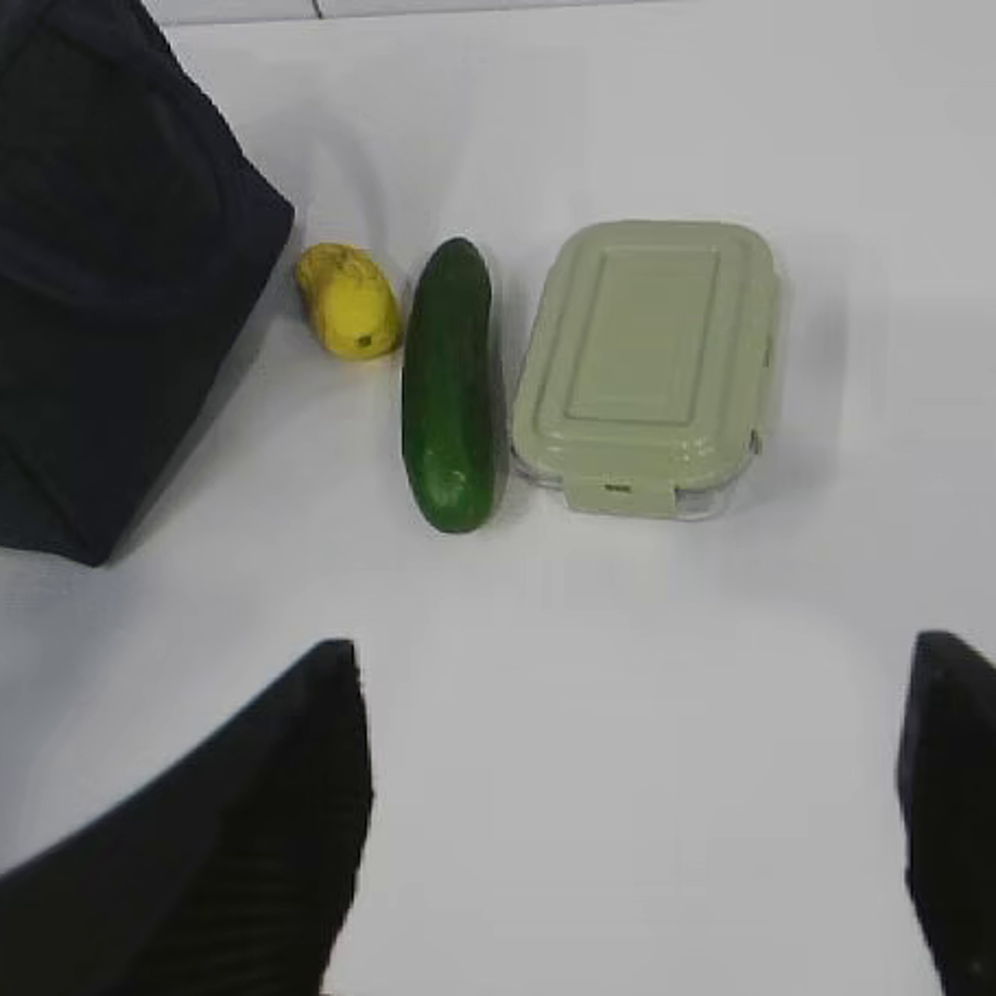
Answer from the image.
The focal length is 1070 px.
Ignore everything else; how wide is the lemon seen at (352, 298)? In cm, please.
4.4 cm.
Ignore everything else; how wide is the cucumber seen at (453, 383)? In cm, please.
4.3 cm.
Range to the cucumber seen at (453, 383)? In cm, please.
47.3 cm.
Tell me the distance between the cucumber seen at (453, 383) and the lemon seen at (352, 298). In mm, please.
80 mm.
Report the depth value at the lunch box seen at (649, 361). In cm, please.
43.9 cm.
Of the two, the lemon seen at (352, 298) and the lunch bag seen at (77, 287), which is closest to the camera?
The lunch bag.
